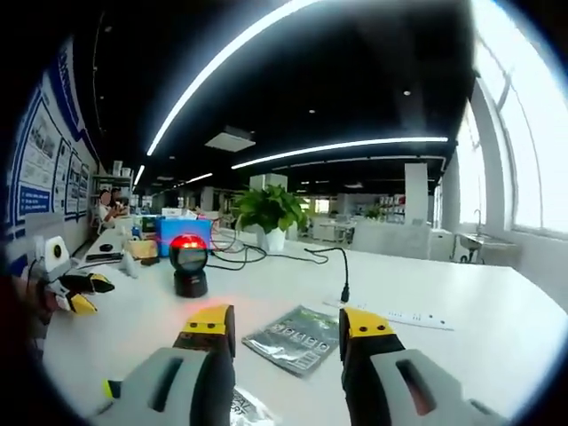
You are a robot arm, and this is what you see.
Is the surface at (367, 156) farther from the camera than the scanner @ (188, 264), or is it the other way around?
That would be the surface at (367, 156).

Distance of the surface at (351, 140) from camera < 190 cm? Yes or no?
no

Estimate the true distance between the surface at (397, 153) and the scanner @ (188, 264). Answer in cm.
The distance is about 507.2 cm.

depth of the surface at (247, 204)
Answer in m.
Roughly 0.817 m from the viewpoint.

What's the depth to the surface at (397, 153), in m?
Somewhere near 4.142 m.

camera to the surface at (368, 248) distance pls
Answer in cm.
The surface at (368, 248) sits about 99.4 cm away.

